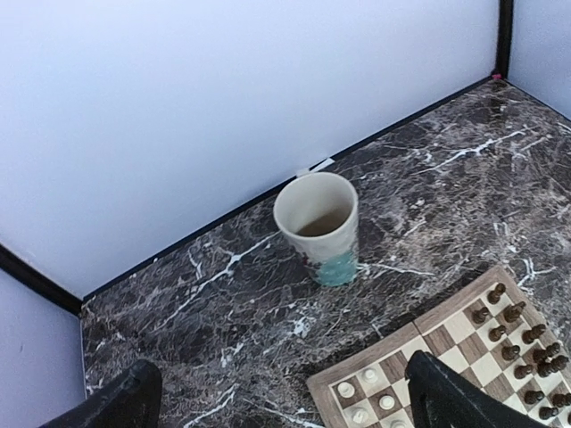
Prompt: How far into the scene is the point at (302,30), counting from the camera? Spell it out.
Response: Four hundred seven millimetres

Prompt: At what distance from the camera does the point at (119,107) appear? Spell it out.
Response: Three hundred seventy-six millimetres

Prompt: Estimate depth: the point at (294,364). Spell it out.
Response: Three hundred fifty-eight millimetres

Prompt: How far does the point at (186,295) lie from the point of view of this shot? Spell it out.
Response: Four hundred seventy-five millimetres

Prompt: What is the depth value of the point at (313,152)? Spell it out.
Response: Five hundred seventy-four millimetres

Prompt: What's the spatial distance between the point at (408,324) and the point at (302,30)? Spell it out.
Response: Four hundred thirty-two millimetres

